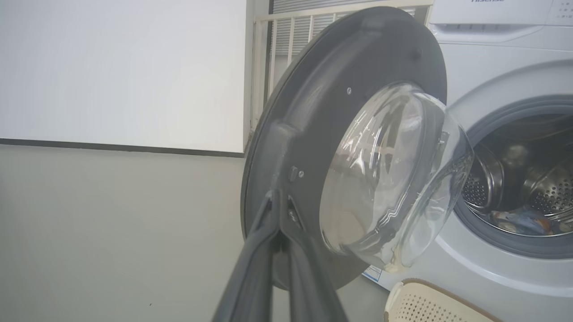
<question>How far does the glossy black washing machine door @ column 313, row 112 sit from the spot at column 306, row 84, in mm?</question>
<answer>28 millimeters.</answer>
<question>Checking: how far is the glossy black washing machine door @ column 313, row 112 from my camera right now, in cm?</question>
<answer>20.3 centimeters.</answer>
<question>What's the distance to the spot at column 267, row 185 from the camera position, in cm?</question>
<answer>20.2 centimeters.</answer>
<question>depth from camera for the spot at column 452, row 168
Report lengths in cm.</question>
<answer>29.6 centimeters.</answer>
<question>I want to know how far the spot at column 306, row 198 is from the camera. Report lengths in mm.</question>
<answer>234 millimeters.</answer>
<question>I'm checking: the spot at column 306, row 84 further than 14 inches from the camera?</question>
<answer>Nope.</answer>
